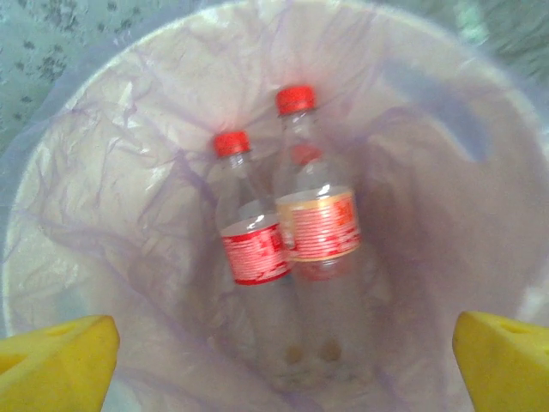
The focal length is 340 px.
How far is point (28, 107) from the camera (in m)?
0.491
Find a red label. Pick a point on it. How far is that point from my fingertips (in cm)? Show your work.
Where the fingertips would meet: pixel (283, 333), depth ≈ 9.3 cm
Red label: pixel (256, 255), depth ≈ 28.0 cm
Forward = object depth − fingertip depth = 28.0 − 9.3 = 18.7 cm
Right of the fingertips ≈ -2.0 cm
Down from the fingertips ≈ 0.6 cm
Distance = √(forward² + right² + down²) = √(18.7² + (-2.0)² + 0.6²) = 18.8 cm
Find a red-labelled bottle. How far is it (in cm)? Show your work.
Pixel: (246, 219)
Edges: (225, 133), (288, 389)
Size in pixels = √((288 − 225)² + (389 − 133)²) = 264 px
Real size ≈ 23.9 cm
Depth = focal length × real size ÷ size in pixels = 340 × 23.9 ÷ 264 = 30.8 cm
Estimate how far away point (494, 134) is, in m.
0.181
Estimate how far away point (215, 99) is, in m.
0.263
